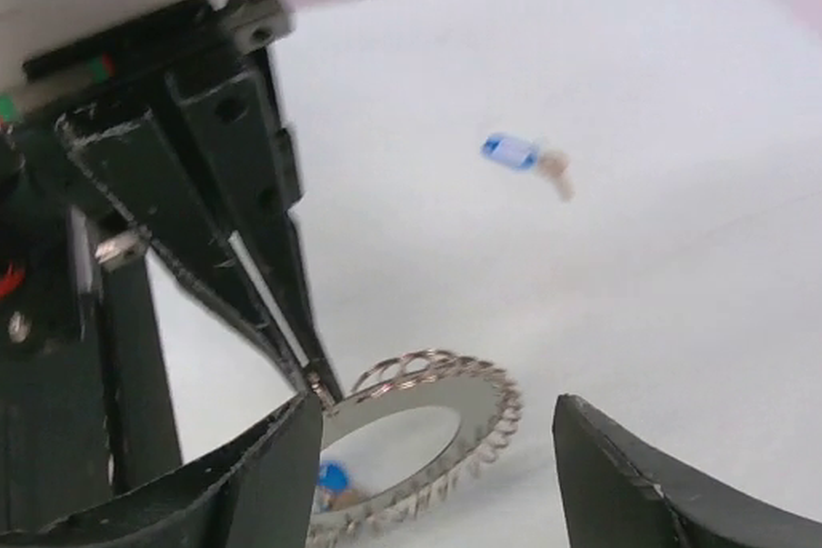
<question>Work out how far left or right the blue-tagged key at column 515, row 152 is from the claw. [centimeters]</question>
<answer>right: 6.6cm</answer>
<question>Quick check: fingertips to the blue-tagged key at column 515, row 152, along the approach axis, how far (centimeters)?</question>
<answer>39.2cm</answer>
